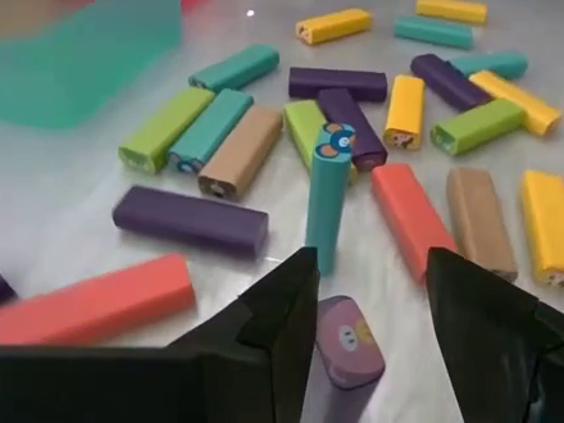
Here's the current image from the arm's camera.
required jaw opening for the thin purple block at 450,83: 2.5 centimetres
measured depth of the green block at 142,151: 24.2 centimetres
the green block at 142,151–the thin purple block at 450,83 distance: 22.9 centimetres
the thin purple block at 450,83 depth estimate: 32.3 centimetres
